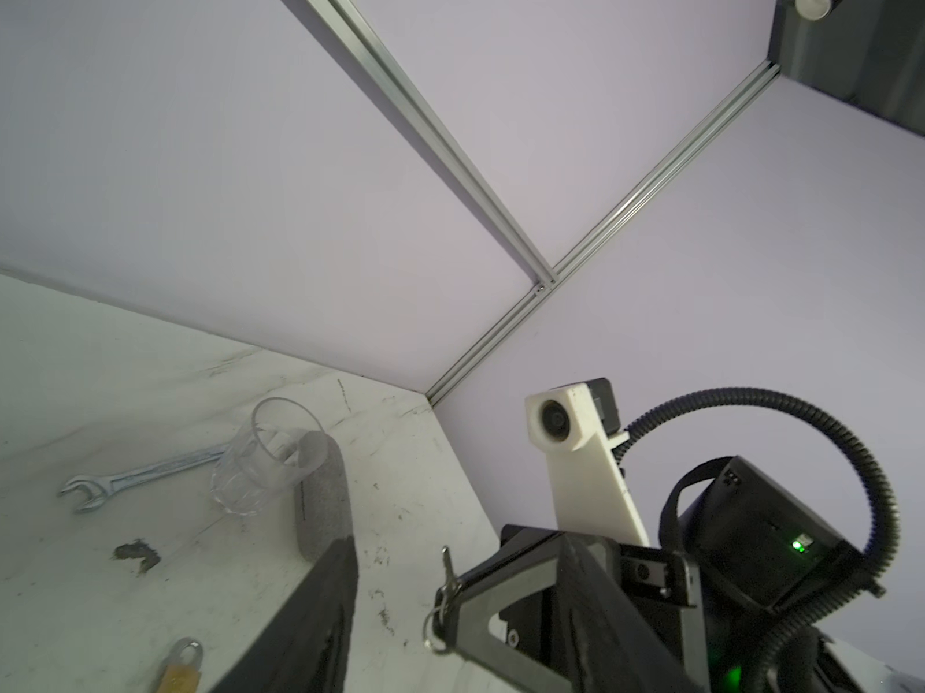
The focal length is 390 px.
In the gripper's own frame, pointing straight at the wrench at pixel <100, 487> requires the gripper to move down.
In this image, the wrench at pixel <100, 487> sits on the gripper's left.
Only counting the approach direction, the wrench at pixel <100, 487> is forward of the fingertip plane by 0.175m.
